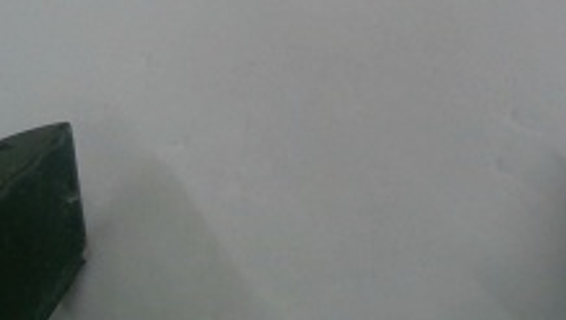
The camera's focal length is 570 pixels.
nearer the camera, the surface at (x=40, y=240) or the surface at (x=344, y=167) = the surface at (x=40, y=240)
camera depth of the surface at (x=328, y=160) = 0.105 meters
closer one (the surface at (x=63, y=271), the surface at (x=154, y=9)) = the surface at (x=63, y=271)
spatial distance the surface at (x=279, y=290) to the surface at (x=40, y=240) = 0.040 meters
camera-to-surface at (x=297, y=136) distance = 0.107 meters
the surface at (x=279, y=290) camera range = 0.096 meters
the surface at (x=154, y=9) to the surface at (x=297, y=136) dist = 0.042 meters
